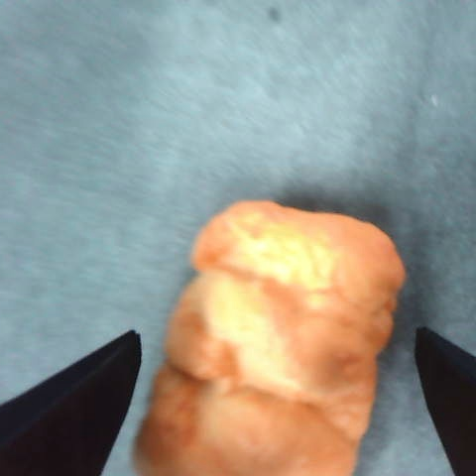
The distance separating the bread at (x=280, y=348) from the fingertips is 1.0 in.
